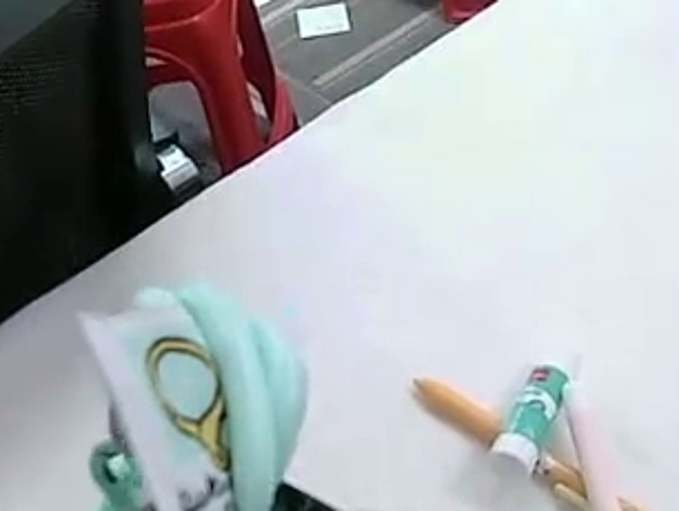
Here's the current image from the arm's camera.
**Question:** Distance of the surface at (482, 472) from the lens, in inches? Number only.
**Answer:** 18

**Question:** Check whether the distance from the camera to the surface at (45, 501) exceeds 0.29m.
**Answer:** Yes

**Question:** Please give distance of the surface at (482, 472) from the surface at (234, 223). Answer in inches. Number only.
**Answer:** 9

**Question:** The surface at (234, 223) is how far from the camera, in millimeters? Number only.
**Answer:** 605

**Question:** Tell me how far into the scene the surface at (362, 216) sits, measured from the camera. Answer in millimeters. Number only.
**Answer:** 591

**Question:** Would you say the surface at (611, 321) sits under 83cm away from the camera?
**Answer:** Yes

